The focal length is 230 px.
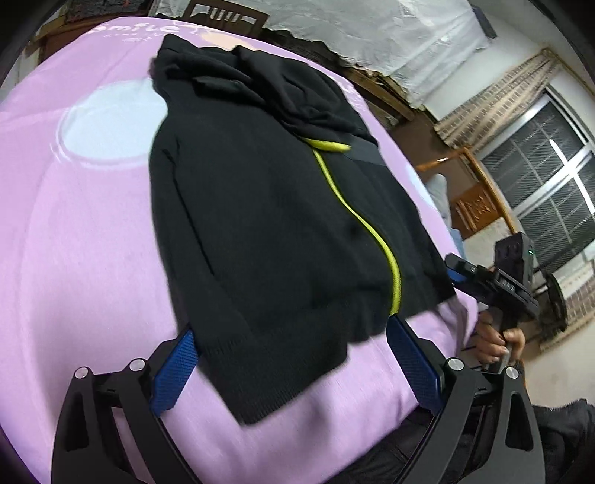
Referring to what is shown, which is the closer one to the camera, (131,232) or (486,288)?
(131,232)

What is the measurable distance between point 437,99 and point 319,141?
5.695ft

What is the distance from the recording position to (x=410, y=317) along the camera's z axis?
0.697 ft

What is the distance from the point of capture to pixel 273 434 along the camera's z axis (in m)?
0.10

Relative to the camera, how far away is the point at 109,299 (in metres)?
0.09

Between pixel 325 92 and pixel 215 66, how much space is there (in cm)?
15.7

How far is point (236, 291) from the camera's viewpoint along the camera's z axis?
0.12 metres

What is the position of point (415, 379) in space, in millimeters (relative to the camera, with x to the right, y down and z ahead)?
(46, 51, 72)

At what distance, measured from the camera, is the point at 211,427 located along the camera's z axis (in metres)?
0.09

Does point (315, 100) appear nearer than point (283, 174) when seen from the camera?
No

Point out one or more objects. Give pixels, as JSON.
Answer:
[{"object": "pink sheet", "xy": [74, 242]}, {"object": "barred window", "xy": [550, 178]}]

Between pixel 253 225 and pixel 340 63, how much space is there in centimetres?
141.4

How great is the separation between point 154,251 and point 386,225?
8.97 inches

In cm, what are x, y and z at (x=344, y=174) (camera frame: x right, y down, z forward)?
(5.4, -9.1, 25.6)

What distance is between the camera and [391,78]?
108.0 centimetres

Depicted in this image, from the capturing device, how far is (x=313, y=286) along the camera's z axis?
152 millimetres

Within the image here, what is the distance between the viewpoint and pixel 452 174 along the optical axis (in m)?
1.22

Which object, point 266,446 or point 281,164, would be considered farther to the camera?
point 281,164
